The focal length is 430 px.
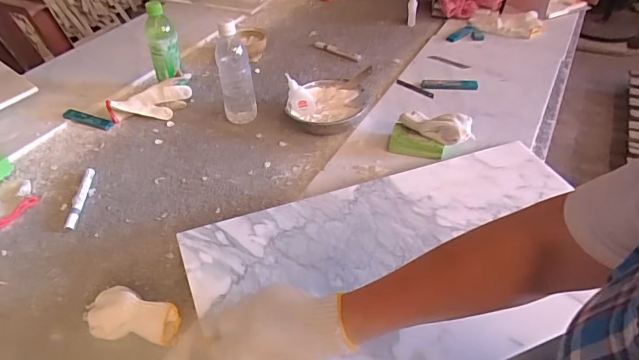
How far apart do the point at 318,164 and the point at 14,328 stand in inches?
20.27

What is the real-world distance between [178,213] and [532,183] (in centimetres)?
57.2

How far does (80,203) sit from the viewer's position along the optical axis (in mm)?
686

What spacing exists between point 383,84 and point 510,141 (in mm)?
309

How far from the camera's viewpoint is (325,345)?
400 millimetres

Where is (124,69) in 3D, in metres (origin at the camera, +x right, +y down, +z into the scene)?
(-0.489, -0.276, 1.048)

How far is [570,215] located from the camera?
336 millimetres

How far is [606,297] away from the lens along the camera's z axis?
258 mm

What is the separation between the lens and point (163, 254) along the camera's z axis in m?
0.618

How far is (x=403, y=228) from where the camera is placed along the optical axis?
0.615 m

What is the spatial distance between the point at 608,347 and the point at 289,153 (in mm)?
616

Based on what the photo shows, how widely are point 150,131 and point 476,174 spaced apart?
62.7 centimetres

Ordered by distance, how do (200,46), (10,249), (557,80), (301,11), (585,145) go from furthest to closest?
(585,145) > (301,11) > (200,46) > (557,80) > (10,249)

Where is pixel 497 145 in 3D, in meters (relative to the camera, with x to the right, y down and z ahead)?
(0.314, -0.061, 0.783)

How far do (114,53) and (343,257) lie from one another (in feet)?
2.827

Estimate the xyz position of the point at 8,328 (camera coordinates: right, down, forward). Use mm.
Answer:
(-408, 194, 529)

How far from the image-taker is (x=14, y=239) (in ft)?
2.095

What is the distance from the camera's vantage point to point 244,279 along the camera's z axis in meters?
0.528

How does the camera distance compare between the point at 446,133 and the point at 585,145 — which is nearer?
the point at 446,133

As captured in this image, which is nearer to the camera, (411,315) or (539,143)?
(411,315)

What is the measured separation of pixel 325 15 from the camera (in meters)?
1.301

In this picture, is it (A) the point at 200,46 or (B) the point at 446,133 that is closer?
(B) the point at 446,133

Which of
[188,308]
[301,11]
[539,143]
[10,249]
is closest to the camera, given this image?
[188,308]
